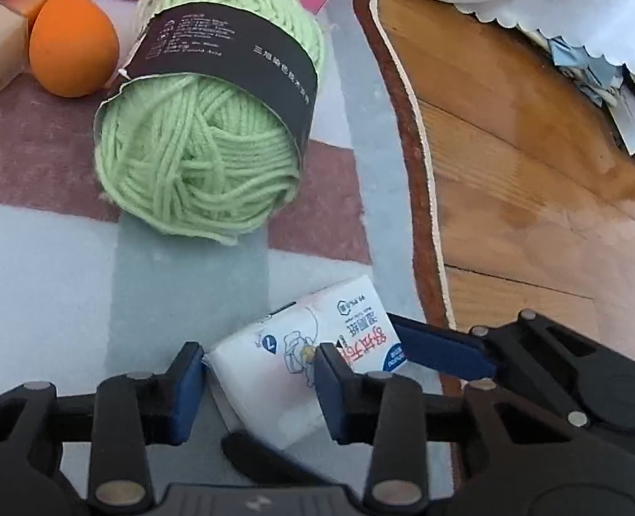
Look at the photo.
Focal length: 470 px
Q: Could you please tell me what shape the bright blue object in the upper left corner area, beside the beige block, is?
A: The object beside the beige block is actually orange rather than blue, and it is egg-shaped.
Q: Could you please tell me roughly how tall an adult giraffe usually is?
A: About 4 to 6 metres
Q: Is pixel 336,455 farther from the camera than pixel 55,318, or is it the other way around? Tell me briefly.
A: I think pixel 336,455.
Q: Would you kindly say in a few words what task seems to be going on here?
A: Gripping a white pack
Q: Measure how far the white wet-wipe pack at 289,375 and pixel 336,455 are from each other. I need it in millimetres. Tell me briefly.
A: About 48mm apart.
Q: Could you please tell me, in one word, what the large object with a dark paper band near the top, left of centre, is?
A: Yarn
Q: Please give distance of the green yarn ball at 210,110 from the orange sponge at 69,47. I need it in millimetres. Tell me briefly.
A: Roughly 79mm.
